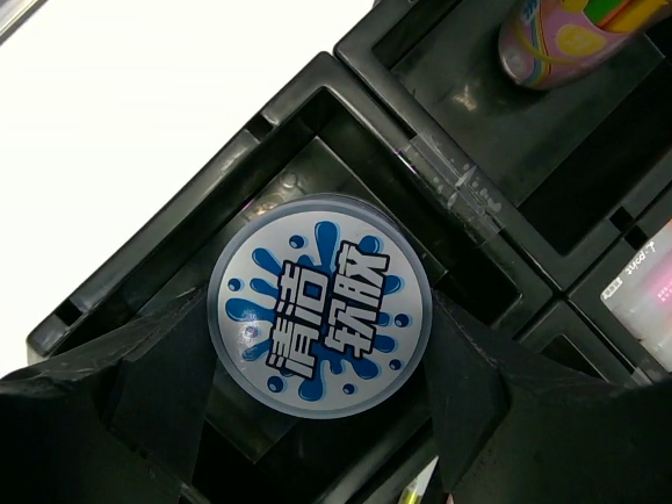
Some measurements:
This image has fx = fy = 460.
Of the black plastic four-compartment tray at x=293, y=102 and the blue-splashed white lid at x=316, y=271, which one is farther from the camera?

The black plastic four-compartment tray

Of the surface at x=139, y=373 and the surface at x=616, y=50, which one is farther from the camera?

The surface at x=616, y=50

Of the surface at x=255, y=446 and the stubby pink-capped tube at x=548, y=33, which one is farther from the camera?

The surface at x=255, y=446

